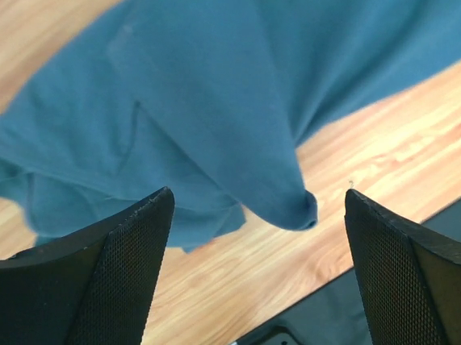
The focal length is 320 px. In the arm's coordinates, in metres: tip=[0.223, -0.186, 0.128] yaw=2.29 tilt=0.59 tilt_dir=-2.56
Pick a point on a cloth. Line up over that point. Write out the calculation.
Cloth: pixel (191, 91)
Where the gripper would land: (249, 153)
Offset right in the picture ≈ -0.038 m
Offset up in the picture ≈ 0.043 m
Picture right, in the arm's axes = (cos(yaw), sin(yaw)) = (cos(2.29), sin(2.29)) = (-0.659, 0.752)
Picture up, in the arm's axes = (-sin(yaw), cos(yaw)) = (-0.752, -0.659)
Move = offset right * picture right + offset up * picture up = -0.038 * (-0.659, 0.752) + 0.043 * (-0.752, -0.659) = (-0.007, -0.057) m
New position = tip + move = (0.223, -0.186) + (-0.007, -0.057) = (0.216, -0.243) m
Length of the move = sqrt((-0.007)^2 + (-0.057)^2) = 0.057 m
Lined up before the move (within 0.02 m)? 0.057 >= 0.02, so no
